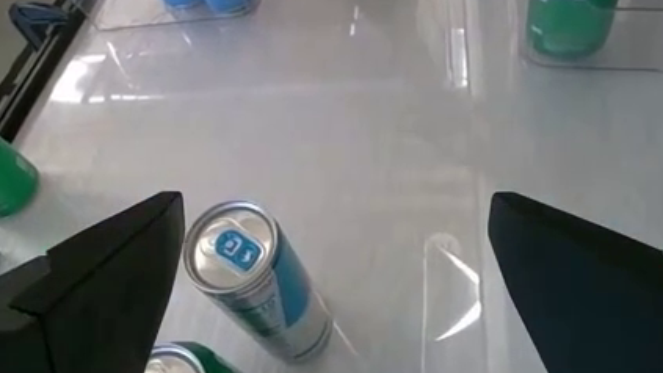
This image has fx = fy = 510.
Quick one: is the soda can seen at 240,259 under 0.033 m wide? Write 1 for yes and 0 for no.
0

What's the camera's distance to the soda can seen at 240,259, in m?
0.251 m

